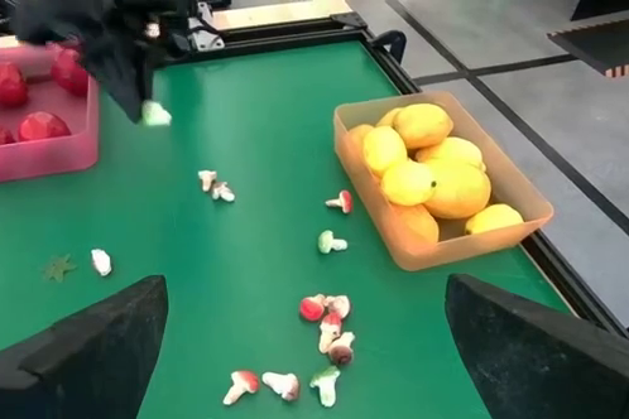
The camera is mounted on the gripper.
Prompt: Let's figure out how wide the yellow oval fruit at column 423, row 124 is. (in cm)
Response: 6.4 cm.

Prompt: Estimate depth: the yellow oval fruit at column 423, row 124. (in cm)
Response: 53.0 cm.

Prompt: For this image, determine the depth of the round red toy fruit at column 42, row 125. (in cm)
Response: 56.7 cm.

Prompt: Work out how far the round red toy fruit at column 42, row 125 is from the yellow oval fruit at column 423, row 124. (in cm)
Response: 51.3 cm.

